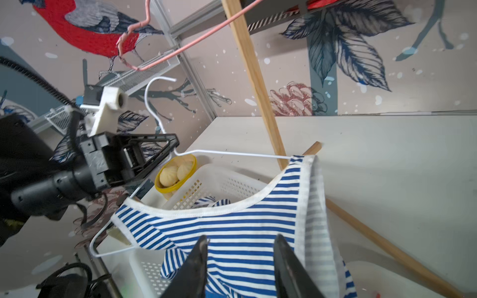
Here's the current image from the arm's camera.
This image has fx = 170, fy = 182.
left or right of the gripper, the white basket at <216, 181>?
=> Left.
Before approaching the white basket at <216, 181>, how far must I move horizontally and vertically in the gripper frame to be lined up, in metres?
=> 0.06 m left, 0.19 m down.
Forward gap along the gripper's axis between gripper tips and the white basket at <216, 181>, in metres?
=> 0.30 m.
